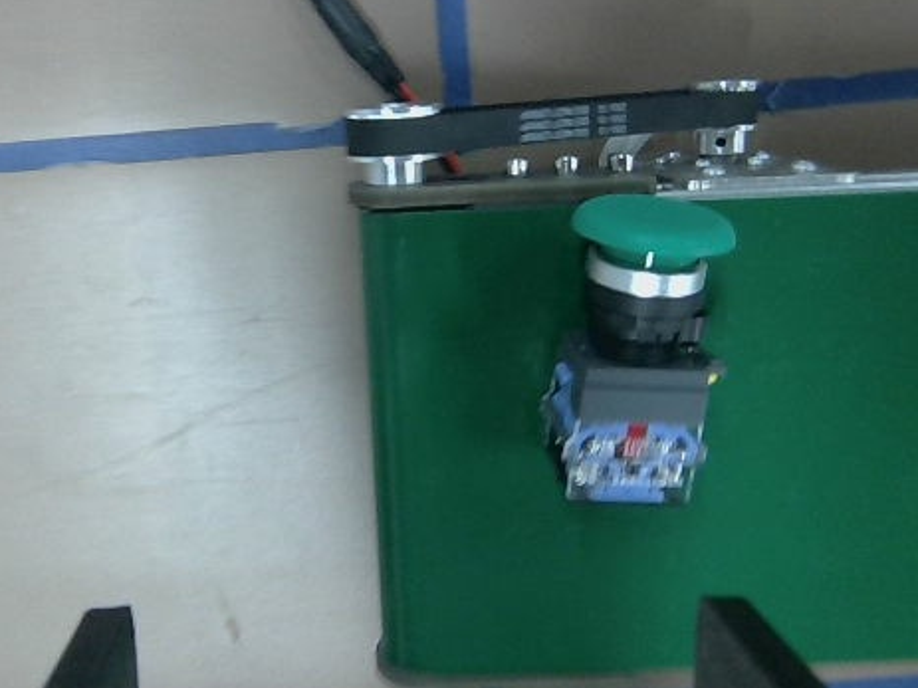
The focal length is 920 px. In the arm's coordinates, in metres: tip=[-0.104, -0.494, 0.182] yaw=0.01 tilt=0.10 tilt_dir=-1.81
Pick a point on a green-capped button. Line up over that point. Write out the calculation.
Green-capped button: pixel (641, 230)
Spot straight below the gripper: (390, 414)
Offset right in the image ≈ 0.062 m
Offset up in the image ≈ 0.056 m
Image right, in the arm's axes = (cos(yaw), sin(yaw)) = (cos(0.01), sin(0.01)) = (1.000, 0.010)
Image up, in the arm's axes = (-sin(yaw), cos(yaw)) = (-0.010, 1.000)
Move = offset right × image right + offset up × image up = 0.062 × (1.000, 0.010) + 0.056 × (-0.010, 1.000) = (0.061, 0.057) m
Target = tip + move = (-0.104, -0.494) + (0.061, 0.057) = (-0.043, -0.437) m
Distance to move = √(0.061² + 0.057²) = 0.083 m
Lined up already (within 0.02 m)? 0.083 ≥ 0.02, so no
